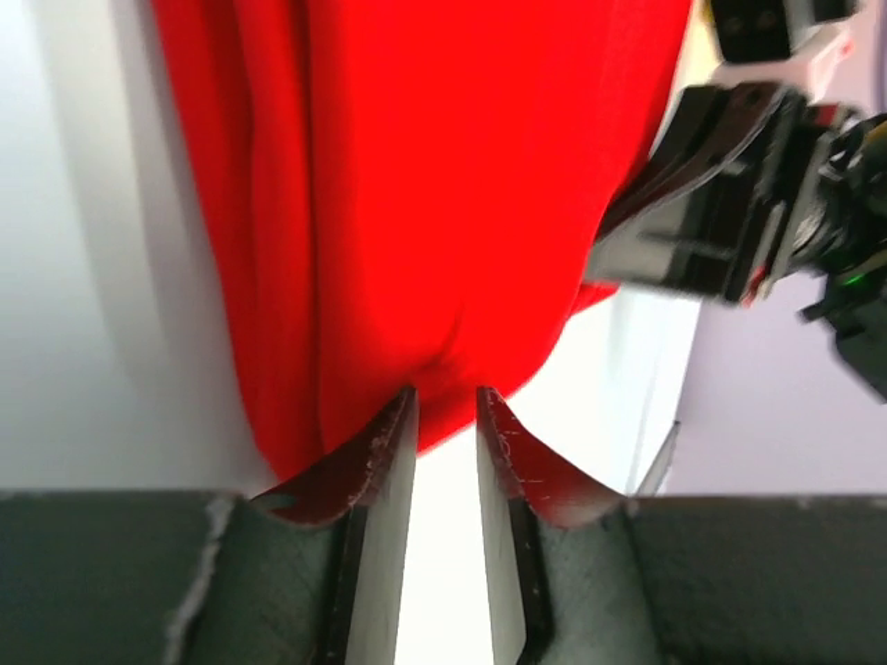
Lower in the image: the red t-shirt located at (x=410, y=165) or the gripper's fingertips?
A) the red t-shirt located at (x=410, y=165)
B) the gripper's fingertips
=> B
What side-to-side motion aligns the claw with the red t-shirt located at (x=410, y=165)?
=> left: 7 millimeters
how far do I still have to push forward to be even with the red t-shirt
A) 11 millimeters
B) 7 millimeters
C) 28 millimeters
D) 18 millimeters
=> C
